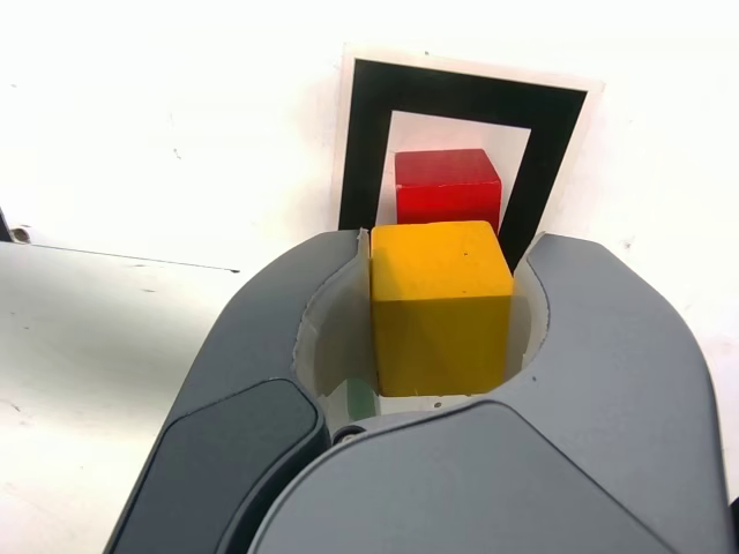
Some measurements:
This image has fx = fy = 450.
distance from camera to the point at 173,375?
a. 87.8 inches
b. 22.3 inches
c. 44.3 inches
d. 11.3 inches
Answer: d
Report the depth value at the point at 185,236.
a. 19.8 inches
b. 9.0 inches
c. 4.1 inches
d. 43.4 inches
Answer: b
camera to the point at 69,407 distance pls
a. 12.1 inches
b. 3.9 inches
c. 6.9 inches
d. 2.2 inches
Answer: a
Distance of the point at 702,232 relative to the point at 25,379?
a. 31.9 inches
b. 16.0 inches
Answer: b
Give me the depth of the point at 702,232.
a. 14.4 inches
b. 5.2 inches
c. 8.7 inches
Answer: c
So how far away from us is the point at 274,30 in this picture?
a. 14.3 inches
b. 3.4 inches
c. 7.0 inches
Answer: c
